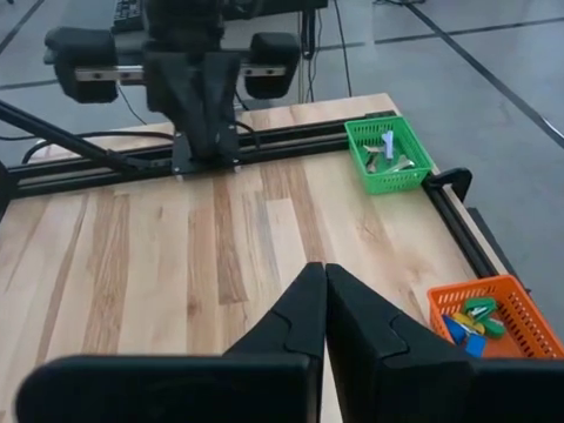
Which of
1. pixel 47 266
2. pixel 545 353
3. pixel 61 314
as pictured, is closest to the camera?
pixel 545 353

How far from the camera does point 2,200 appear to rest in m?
0.68

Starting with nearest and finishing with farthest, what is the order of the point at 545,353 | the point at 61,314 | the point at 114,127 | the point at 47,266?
1. the point at 545,353
2. the point at 61,314
3. the point at 47,266
4. the point at 114,127

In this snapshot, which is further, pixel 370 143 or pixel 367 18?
pixel 367 18

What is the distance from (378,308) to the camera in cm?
7.6

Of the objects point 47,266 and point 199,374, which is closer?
point 199,374

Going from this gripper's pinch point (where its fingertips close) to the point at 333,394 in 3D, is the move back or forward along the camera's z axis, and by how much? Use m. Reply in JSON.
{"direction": "forward", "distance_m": 0.323}

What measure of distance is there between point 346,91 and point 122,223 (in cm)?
216.9

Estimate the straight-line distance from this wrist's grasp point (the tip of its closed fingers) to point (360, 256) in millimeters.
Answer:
465

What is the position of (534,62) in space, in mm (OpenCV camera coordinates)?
(1783, -1051, 2648)

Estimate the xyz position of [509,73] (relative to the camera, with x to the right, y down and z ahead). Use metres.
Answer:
(1.556, -0.944, 2.568)

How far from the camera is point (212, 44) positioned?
0.30m

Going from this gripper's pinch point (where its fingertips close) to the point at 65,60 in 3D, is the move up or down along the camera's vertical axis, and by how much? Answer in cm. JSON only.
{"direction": "up", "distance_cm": 12.5}

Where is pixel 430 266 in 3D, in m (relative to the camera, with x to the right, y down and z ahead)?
(0.213, 0.078, 0.541)

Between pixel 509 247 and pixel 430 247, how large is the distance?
4.157 feet

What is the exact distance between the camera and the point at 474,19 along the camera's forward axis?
10.524 ft

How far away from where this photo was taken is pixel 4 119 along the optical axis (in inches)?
22.96

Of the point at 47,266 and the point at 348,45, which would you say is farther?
the point at 348,45

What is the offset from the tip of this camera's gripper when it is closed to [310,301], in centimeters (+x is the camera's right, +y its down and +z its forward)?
(-0.6, 0.0, -2.9)

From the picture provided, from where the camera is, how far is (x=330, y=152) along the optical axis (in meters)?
0.73

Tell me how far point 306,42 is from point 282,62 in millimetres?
1186

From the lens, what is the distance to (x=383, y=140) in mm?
693

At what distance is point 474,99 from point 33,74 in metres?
3.17

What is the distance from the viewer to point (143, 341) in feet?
1.61

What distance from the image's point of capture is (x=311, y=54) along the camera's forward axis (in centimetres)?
145.3

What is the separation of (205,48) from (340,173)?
0.42m

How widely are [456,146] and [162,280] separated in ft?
6.37
